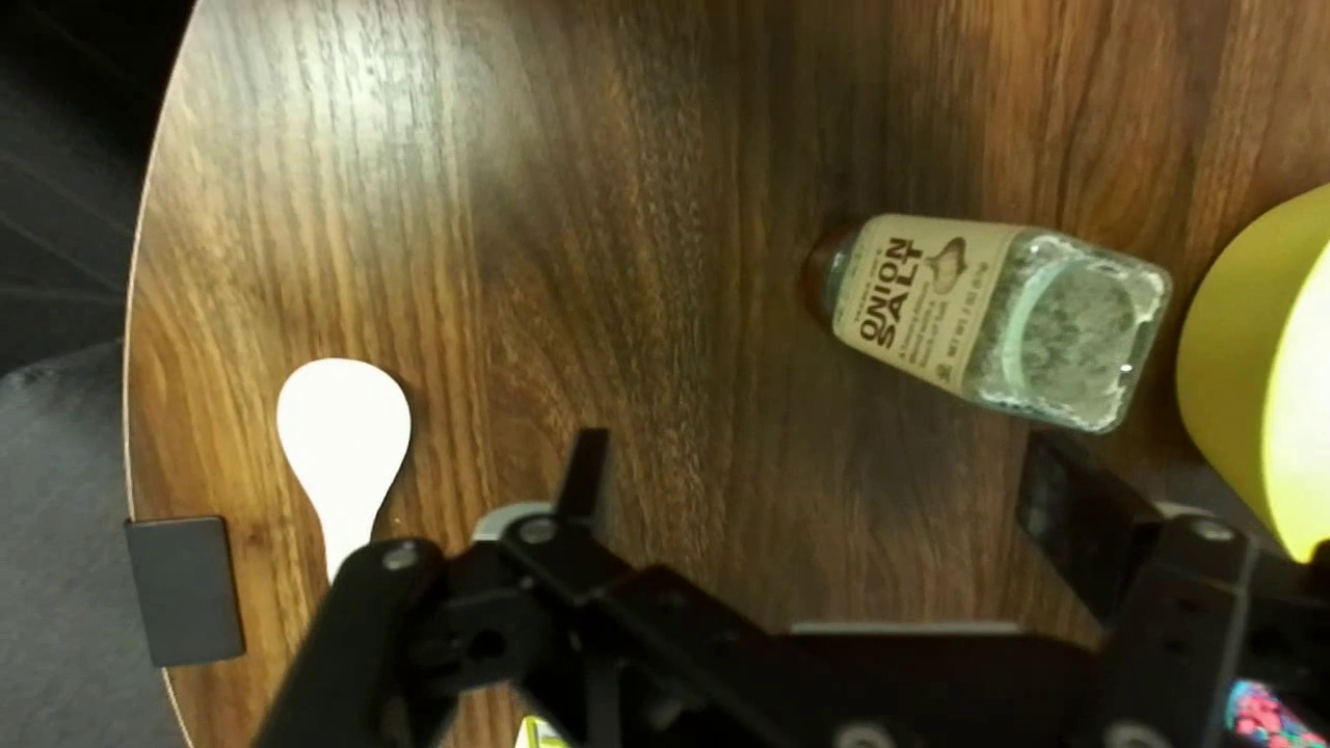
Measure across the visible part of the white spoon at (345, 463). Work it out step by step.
True size ≈ 3.6 cm
Endpoints: (297, 480), (409, 441)
Size in pixels = √((409 − 297)² + (480 − 441)²) = 119 px
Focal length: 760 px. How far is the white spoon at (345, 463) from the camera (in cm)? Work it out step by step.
Distance = focal length × true size / size in pixels = 760 × 3.6 / 119 = 23.0 cm
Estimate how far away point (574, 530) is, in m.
0.117
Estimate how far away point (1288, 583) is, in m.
0.112
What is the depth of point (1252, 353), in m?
0.260
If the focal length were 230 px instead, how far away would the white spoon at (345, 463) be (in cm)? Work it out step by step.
Distance = focal length × true size / size in pixels = 230 × 3.6 / 119 = 7.0 cm
